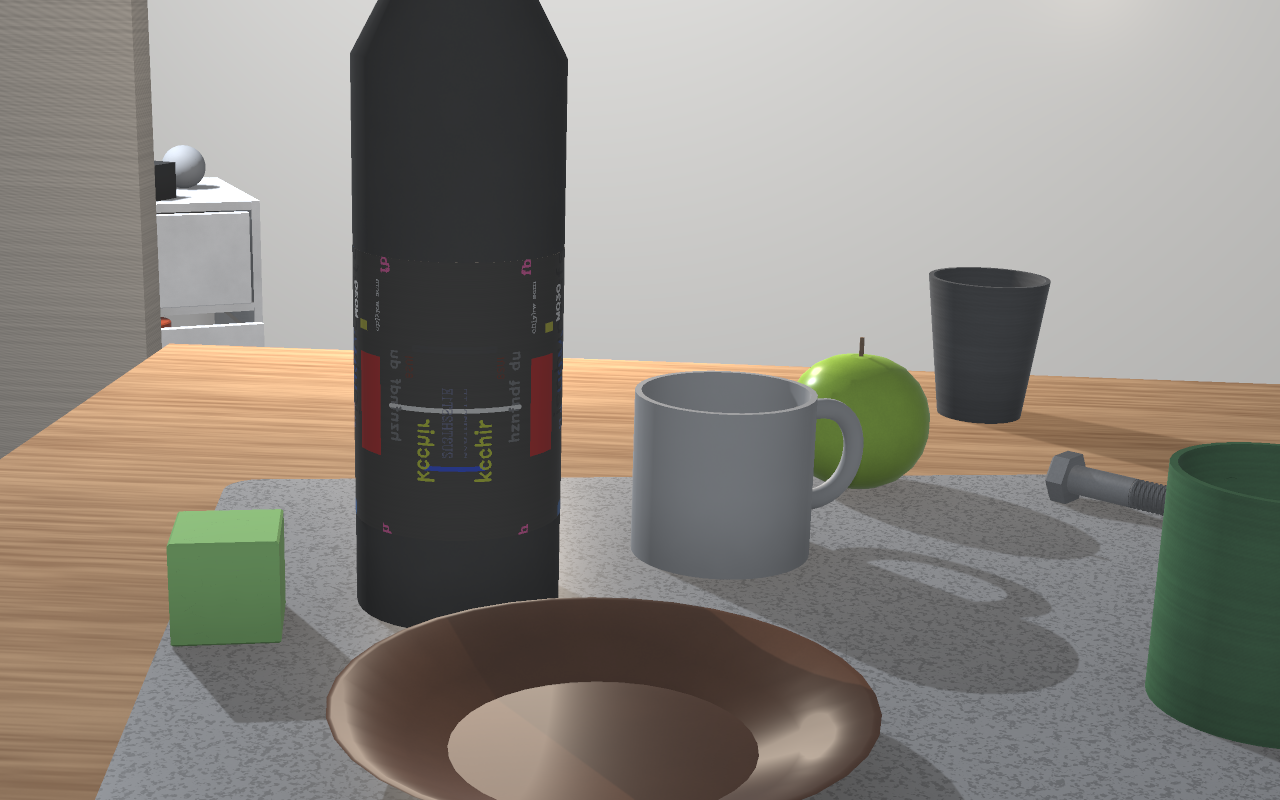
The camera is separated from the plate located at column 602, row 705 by 62.5 cm.
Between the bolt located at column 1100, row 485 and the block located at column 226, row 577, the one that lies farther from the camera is the bolt.
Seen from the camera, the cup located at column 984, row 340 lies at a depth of 104.1 cm.
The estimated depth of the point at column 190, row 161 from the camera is 261.3 cm.
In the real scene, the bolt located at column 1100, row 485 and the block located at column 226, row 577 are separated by 45.7 cm, point to point.
